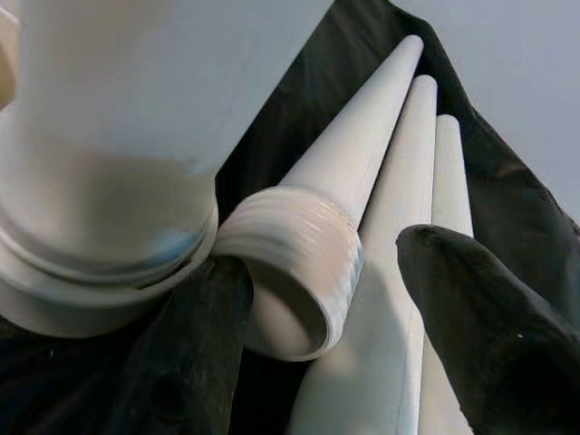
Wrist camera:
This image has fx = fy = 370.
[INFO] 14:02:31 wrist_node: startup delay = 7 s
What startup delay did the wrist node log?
7 s
Could you estimate how far the loose leg at pixel (300,272) is from the camera? (Unit: inches)
3.7
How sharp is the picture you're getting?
It is rather soft and slightly blurry, though the main shapes are clear.
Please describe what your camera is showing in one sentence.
Several pale tapered tube-like pieces, one with a threaded end, lie on a black sheet between two dark gripper fingers, with a large pale cylindrical object at the left.
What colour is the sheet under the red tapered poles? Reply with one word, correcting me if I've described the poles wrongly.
White
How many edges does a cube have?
12 edges
